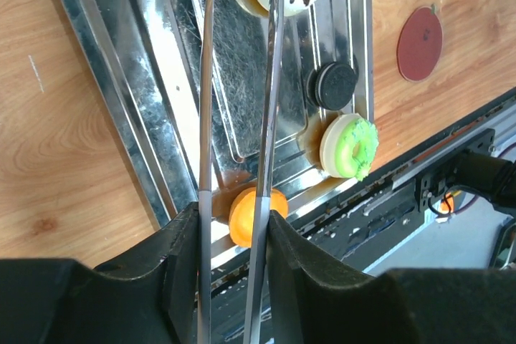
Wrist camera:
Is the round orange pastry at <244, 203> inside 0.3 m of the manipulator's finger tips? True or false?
True
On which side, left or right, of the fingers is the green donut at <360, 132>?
Right
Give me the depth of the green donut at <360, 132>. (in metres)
0.306 m
